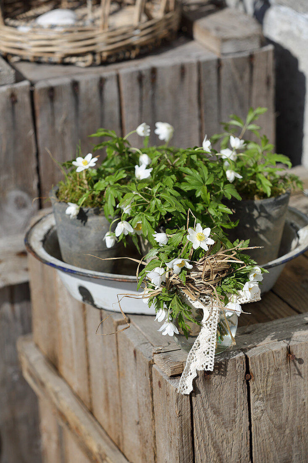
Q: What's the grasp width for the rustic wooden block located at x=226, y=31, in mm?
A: 101 mm.
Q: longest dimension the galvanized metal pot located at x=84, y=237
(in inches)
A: 5.7 in.
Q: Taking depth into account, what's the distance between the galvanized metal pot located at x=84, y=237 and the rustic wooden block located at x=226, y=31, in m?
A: 0.675 m.
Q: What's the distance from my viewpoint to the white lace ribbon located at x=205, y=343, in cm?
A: 95.2 cm.
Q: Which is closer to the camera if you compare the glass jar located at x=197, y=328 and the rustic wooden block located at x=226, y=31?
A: The glass jar.
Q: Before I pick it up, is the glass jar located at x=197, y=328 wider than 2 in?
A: Yep.
